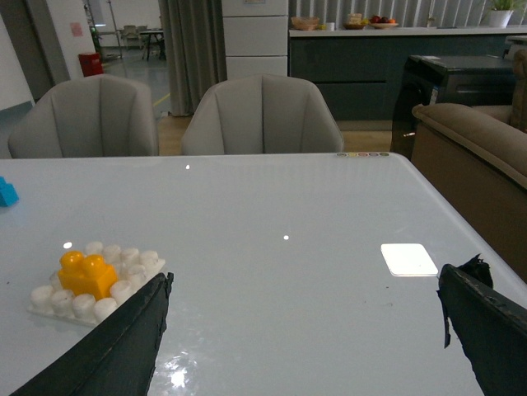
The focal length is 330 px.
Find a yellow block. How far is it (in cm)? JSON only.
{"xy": [83, 274], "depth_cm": 40.7}
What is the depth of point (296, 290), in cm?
45.5
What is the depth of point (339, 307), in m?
0.43
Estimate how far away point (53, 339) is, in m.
0.39
